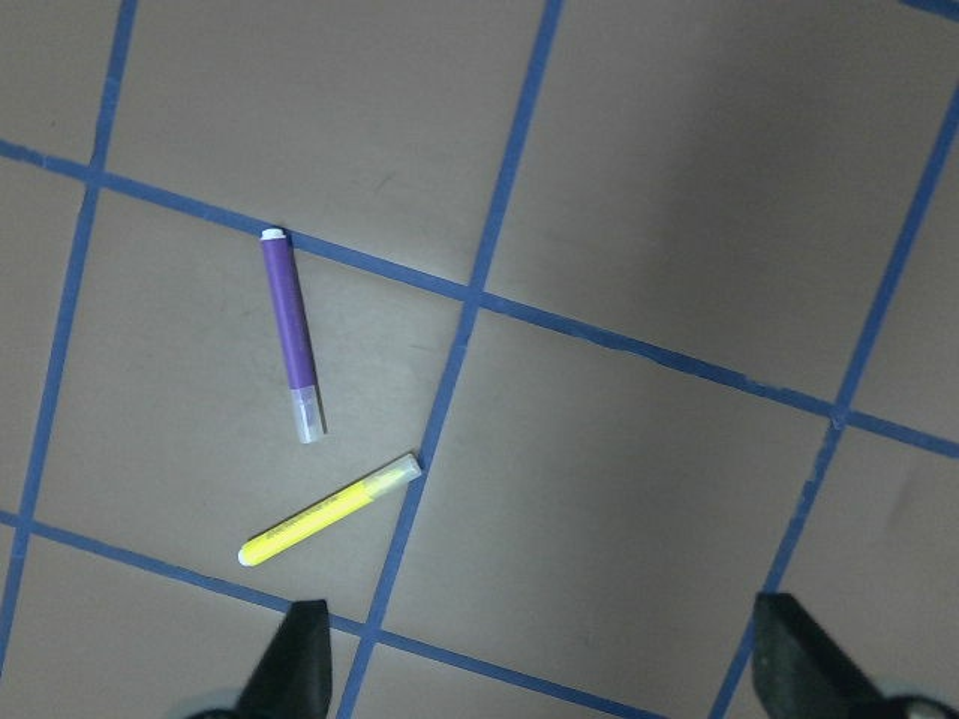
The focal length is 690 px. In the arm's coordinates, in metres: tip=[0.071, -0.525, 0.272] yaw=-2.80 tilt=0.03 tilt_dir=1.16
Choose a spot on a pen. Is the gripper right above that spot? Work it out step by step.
Pen: at (277, 253)
Spot straight below the gripper: (514, 393)
Gap right in the image ≈ -0.142 m
Gap up in the image ≈ 0.090 m
Image right, in the arm's axes = (cos(yaw), sin(yaw)) = (cos(-2.80), sin(-2.80)) = (-0.942, -0.335)
Image up, in the arm's axes = (-sin(yaw), cos(yaw)) = (0.335, -0.942)
Move = gap right × image right + gap up × image up = -0.142 × (-0.942, -0.335) + 0.090 × (0.335, -0.942) = (0.164, -0.037) m
New position = tip + move = (0.071, -0.525) + (0.164, -0.037) = (0.235, -0.562) m
Distance to move = √(0.164² + (-0.037)²) = 0.168 m
Lined up (within 0.02 m)? 0.168 ≥ 0.02, so no
